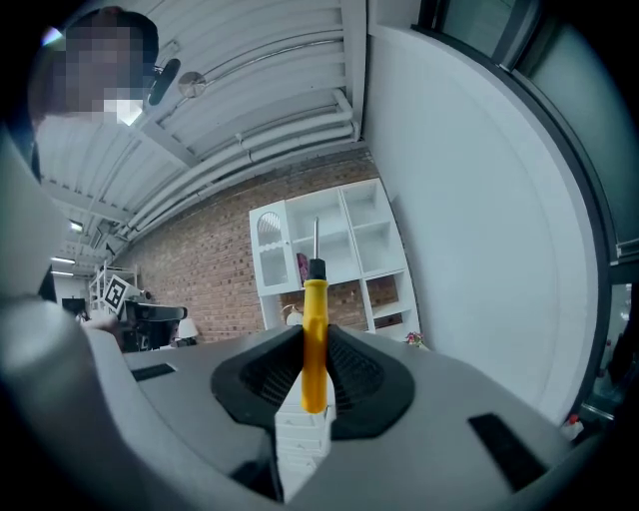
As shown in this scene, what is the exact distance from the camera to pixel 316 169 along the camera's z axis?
145.8cm

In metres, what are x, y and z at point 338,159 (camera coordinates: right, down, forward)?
(0.196, -1.015, 1.444)

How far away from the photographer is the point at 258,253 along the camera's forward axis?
103.9cm

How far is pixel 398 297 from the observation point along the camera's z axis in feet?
3.498

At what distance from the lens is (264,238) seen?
3.463 ft

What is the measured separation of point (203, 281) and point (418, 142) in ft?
7.496

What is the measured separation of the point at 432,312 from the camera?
34.36 inches

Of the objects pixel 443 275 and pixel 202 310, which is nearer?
pixel 443 275

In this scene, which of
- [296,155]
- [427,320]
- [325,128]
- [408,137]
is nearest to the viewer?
[408,137]

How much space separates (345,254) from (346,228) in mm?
277

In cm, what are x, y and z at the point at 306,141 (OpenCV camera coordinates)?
(-13.6, -104.8, 119.8)

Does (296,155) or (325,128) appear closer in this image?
(325,128)

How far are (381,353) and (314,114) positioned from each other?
6.399ft

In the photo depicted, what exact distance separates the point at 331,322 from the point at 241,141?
181.2 centimetres

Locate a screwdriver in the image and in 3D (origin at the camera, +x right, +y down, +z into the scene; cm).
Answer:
(317, 340), at (-0.3, 6.4, 10.1)

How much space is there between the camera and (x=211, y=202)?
1609mm

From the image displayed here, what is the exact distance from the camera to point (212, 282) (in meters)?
1.429

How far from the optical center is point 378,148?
118.2cm
